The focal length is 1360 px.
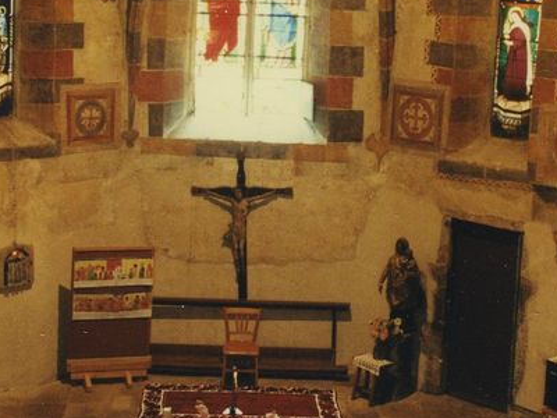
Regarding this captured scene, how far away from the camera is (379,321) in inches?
542

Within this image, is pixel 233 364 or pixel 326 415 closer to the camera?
pixel 326 415

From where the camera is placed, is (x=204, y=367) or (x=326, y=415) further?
(x=204, y=367)

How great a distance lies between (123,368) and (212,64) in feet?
11.3

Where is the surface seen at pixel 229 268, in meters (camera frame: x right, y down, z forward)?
(-0.52, 0.62, 14.40)

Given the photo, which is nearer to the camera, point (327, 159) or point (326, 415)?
point (326, 415)

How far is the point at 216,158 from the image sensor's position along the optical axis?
14174 millimetres

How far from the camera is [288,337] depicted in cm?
1445

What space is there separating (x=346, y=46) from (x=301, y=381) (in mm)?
3528

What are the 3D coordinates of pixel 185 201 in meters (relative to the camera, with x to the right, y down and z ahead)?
(-0.97, -0.08, 14.27)

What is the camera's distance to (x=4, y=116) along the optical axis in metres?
13.5

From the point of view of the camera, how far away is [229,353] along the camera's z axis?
1353 centimetres

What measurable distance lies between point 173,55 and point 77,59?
1101mm

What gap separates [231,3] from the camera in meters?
14.6

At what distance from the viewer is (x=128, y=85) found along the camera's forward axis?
14.0 m

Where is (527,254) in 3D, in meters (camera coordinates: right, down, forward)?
(2.39, 0.43, 13.13)

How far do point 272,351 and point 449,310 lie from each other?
1954mm

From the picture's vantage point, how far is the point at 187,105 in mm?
14582

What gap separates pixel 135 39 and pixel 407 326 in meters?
4.02

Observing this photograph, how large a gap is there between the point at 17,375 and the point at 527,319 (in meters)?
5.05

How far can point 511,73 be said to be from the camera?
44.2ft
